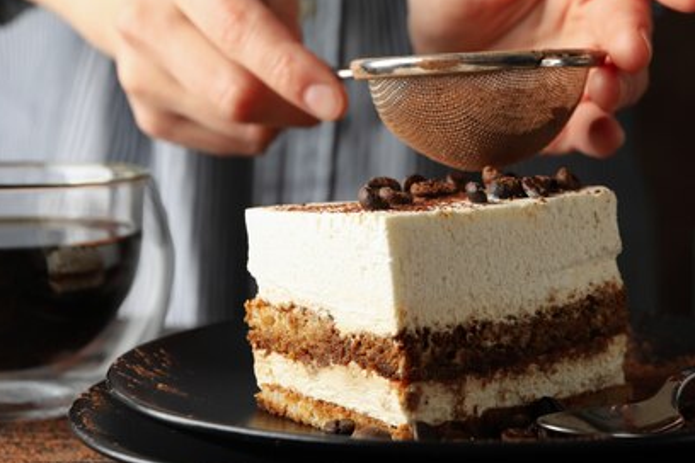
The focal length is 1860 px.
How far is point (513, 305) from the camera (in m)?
0.548
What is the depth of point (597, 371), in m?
0.574
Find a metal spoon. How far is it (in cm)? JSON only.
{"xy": [670, 394], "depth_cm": 53.2}
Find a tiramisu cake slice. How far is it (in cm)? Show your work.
Position in the image: (438, 300)
Opposite edges: (247, 320), (619, 280)
Apparent size = √((619 − 247)² + (320 − 280)²) = 374 px
Physical size ≈ 10.9 cm
Distance from the camera = focal length × physical size / apparent size = 1860 × 10.9 / 374 = 54.2 cm
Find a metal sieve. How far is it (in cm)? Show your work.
Position in the image: (476, 101)
Opposite edges: (343, 77), (578, 97)
Apparent size = √((578 − 343)² + (97 − 77)²) = 236 px
Physical size ≈ 7.4 cm
Distance from the camera = focal length × physical size / apparent size = 1860 × 7.4 / 236 = 58.3 cm
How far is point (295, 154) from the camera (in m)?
0.807
